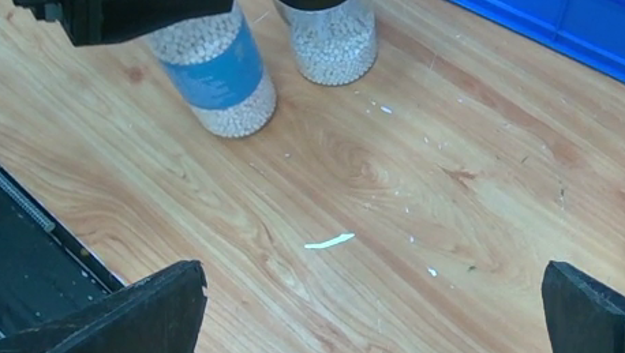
Say how much deeper the point at (14, 36) sits than the point at (399, 348). Answer in a sentence. -> From the viewpoint, the point at (14, 36) is farther than the point at (399, 348) by approximately 15.6 cm.
Say how much deeper the point at (100, 49) sits than the point at (175, 42). Answer in a sentence. -> From the viewpoint, the point at (100, 49) is farther than the point at (175, 42) by approximately 15.9 cm.
Say how much deeper the point at (19, 123) sits than the point at (259, 285). Answer in a sentence. -> From the viewpoint, the point at (19, 123) is farther than the point at (259, 285) by approximately 8.6 cm.
What's the length of the vector from the point at (259, 285) to the point at (399, 348)? Reply in plain English. -> Straight-line distance, the point at (259, 285) to the point at (399, 348): 10.1 cm.
Tell me how far it is between the point at (100, 49) and the point at (175, 42). Reply in plain English. -> Straight-line distance, the point at (100, 49) to the point at (175, 42): 18.6 cm.
Kindly provide the distance between the point at (19, 123) and the point at (453, 262). Answer in a sentence. -> A string stretched from the point at (19, 123) to the point at (453, 262) would measure 34.3 cm.
